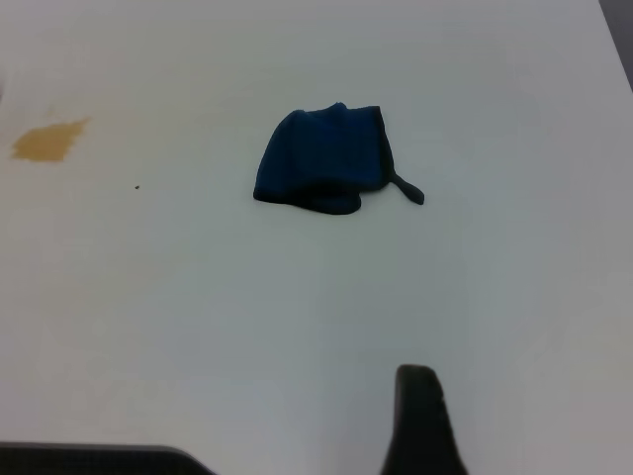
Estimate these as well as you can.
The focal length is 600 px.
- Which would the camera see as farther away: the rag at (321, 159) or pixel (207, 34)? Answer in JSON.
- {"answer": "pixel (207, 34)"}
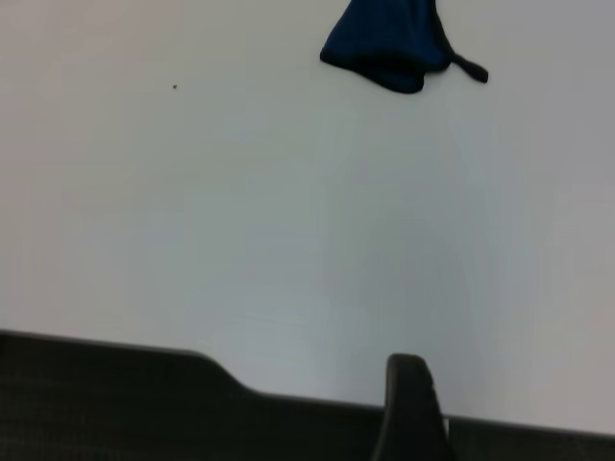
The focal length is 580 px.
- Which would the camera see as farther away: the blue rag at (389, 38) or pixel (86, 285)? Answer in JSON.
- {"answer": "blue rag at (389, 38)"}
